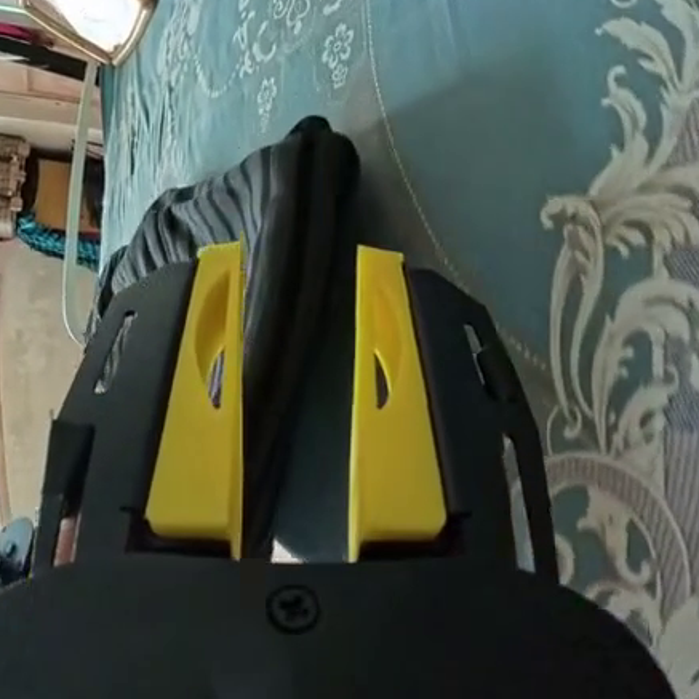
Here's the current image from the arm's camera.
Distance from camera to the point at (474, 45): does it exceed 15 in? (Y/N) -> N
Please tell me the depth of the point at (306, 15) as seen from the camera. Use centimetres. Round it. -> 26
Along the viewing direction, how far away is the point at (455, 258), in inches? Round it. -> 7
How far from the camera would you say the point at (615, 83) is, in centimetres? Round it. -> 12
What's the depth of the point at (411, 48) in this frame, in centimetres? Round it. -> 19
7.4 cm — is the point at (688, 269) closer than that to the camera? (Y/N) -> N
